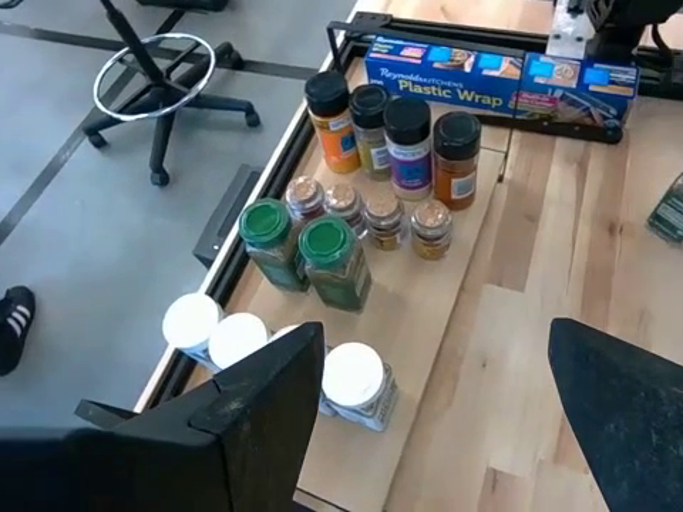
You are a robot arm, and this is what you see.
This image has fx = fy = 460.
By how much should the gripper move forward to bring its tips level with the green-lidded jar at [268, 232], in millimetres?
273
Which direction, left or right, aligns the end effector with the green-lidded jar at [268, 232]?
left
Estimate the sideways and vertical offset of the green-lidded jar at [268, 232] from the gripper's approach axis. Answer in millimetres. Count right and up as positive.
[-113, -55]
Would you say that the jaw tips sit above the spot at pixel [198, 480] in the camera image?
yes
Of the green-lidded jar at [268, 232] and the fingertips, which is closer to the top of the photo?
the green-lidded jar at [268, 232]
